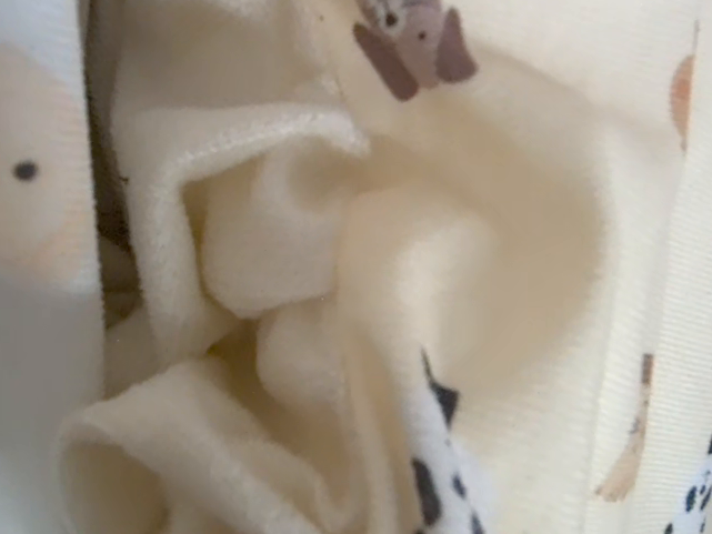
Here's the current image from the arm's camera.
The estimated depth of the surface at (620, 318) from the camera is 129 mm.
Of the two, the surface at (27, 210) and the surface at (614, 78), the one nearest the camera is the surface at (27, 210).
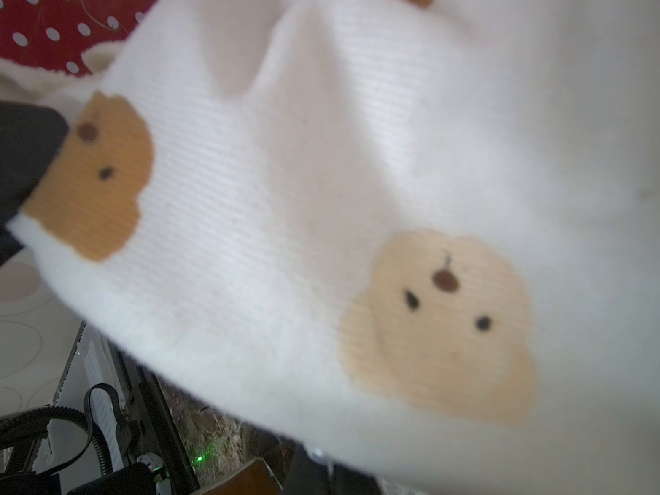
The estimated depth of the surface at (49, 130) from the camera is 69 mm.
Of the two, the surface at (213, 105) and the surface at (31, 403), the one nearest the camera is the surface at (213, 105).
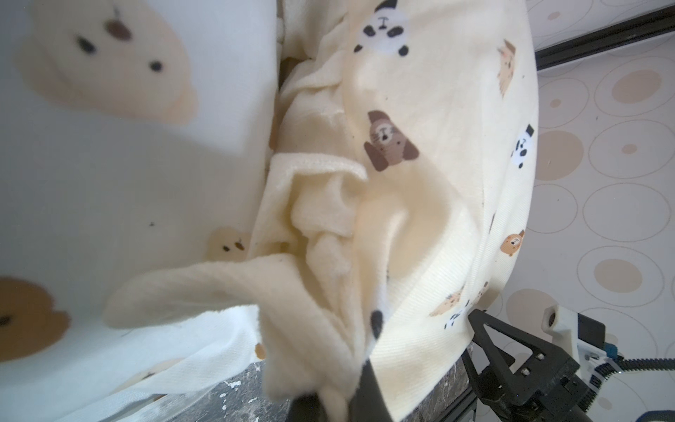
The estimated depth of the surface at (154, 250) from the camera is 94 mm.
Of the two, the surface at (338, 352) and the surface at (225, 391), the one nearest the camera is the surface at (338, 352).
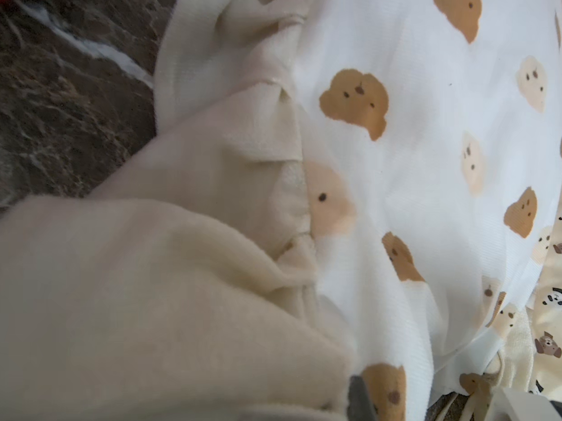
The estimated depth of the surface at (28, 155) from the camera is 162 mm.
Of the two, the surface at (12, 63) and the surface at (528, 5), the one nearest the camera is the surface at (12, 63).
